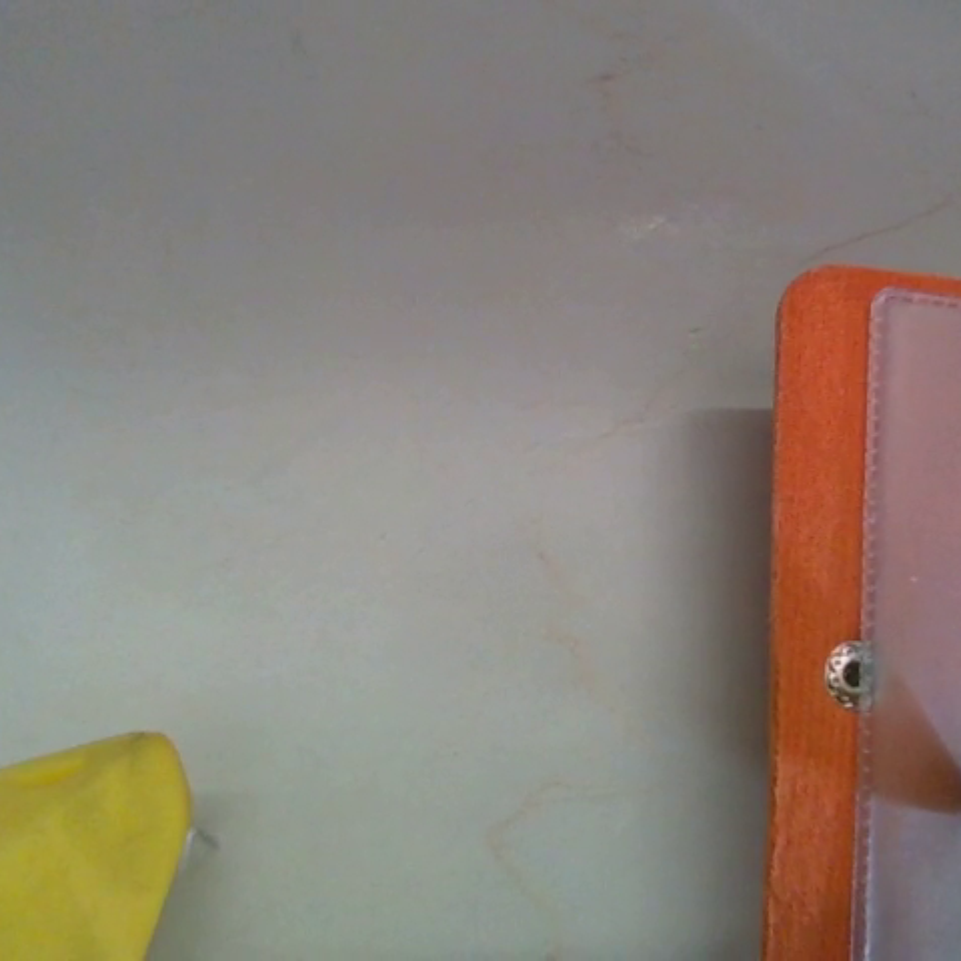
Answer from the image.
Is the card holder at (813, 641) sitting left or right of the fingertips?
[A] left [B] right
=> B
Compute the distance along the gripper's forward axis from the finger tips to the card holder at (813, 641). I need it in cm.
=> 0.9 centimeters.
